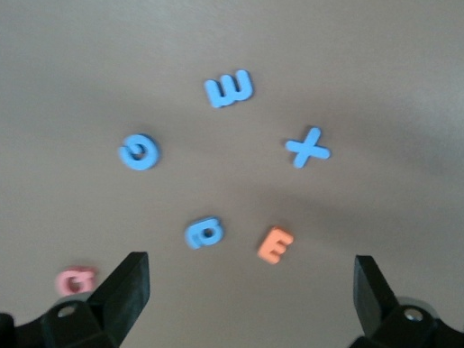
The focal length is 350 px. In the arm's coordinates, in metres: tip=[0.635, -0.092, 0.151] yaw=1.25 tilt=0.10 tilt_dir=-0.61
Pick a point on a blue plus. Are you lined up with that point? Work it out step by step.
Blue plus: pixel (304, 149)
Spot straight below the gripper: (267, 177)
Offset right in the image ≈ 0.033 m
Offset up in the image ≈ 0.027 m
Image right, in the arm's axes = (cos(yaw), sin(yaw)) = (cos(1.25), sin(1.25)) = (0.315, 0.949)
Image up, in the arm's axes = (-sin(yaw), cos(yaw)) = (-0.949, 0.315)
Move = offset right × image right + offset up × image up = 0.033 × (0.315, 0.949) + 0.027 × (-0.949, 0.315) = (-0.015, 0.040) m
New position = tip + move = (0.635, -0.092) + (-0.015, 0.040) = (0.620, -0.052) m
Length of the move = √((-0.015)² + 0.040²) = 0.043 m
Lined up (within 0.02 m)? 0.043 ≥ 0.02, so no
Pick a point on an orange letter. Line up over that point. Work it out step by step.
Orange letter: pixel (277, 239)
Spot straight below the gripper: (267, 177)
Offset right in the image ≈ 0.009 m
Offset up in the image ≈ -0.057 m
Image right, in the arm's axes = (cos(yaw), sin(yaw)) = (cos(1.25), sin(1.25)) = (0.315, 0.949)
Image up, in the arm's axes = (-sin(yaw), cos(yaw)) = (-0.949, 0.315)
Move = offset right × image right + offset up × image up = 0.009 × (0.315, 0.949) + (-0.057) × (-0.949, 0.315) = (0.057, -0.009) m
New position = tip + move = (0.635, -0.092) + (0.057, -0.009) = (0.692, -0.101) m
Length of the move = √(0.057² + (-0.009)²) = 0.058 m
Lined up to begin with (within 0.02 m)? 0.058 ≥ 0.02, so no
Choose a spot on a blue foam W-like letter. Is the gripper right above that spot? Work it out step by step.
Blue foam W-like letter: pixel (230, 94)
Spot straight below the gripper: (267, 177)
Offset right in the image ≈ -0.029 m
Offset up in the image ≈ 0.076 m
Image right, in the arm's axes = (cos(yaw), sin(yaw)) = (cos(1.25), sin(1.25)) = (0.315, 0.949)
Image up, in the arm's axes = (-sin(yaw), cos(yaw)) = (-0.949, 0.315)
Move = offset right × image right + offset up × image up = -0.029 × (0.315, 0.949) + 0.076 × (-0.949, 0.315) = (-0.081, -0.004) m
New position = tip + move = (0.635, -0.092) + (-0.081, -0.004) = (0.554, -0.096) m
Length of the move = √((-0.081)² + (-0.004)²) = 0.081 m
Lined up (within 0.02 m)? 0.081 ≥ 0.02, so no
